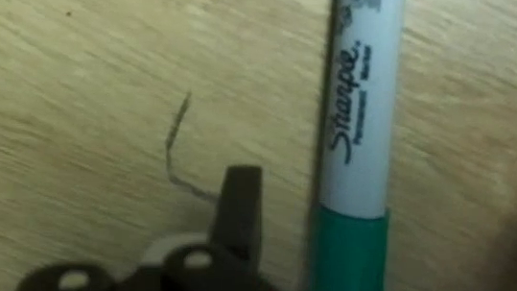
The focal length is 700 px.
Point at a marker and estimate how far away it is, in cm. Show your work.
Pixel: (351, 214)
Endpoints: (328, 103), (392, 108)
Apparent size = √((392 − 328)² + (108 − 103)²) = 64 px
True size ≈ 1.7 cm
Depth = focal length × true size ÷ apparent size = 700 × 1.7 ÷ 64 = 18.6 cm
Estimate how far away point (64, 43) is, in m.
0.201
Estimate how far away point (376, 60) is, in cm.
18.3
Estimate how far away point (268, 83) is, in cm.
20.2
